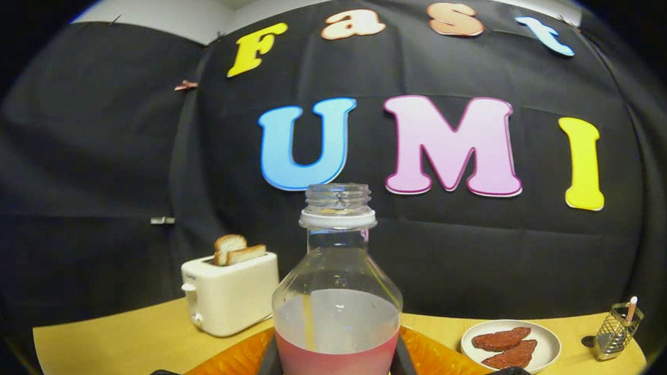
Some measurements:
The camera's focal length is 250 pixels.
(1) What's the distance from my viewpoint to point (306,52)?
Solution: 78.1 cm
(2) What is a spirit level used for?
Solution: It is used to check whether a surface is perfectly horizontal or vertical.
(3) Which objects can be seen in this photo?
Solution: Bottle, toaster, bread, plate of brown food, wire mesh holder, colourful letters, black curtain, table
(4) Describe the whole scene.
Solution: A clear, open bottle with a pink band stands in the foreground, in front of a light wooden table. A white appliance with bread in it is on the left, and a plate of brown food and a metal mesh holder are on the right. Behind them hangs a black cloth decorated with large colourful letters.
(5) Can you estimate how far the toaster at pixel (229,293) is from the bottle at pixel (337,314)?
Solution: 39.8 cm
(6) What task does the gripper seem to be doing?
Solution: Holding or grasping a bottle
(7) I need to know which of the toaster at pixel (229,293) and the bottle at pixel (337,314) is farther from the camera.
Solution: The toaster
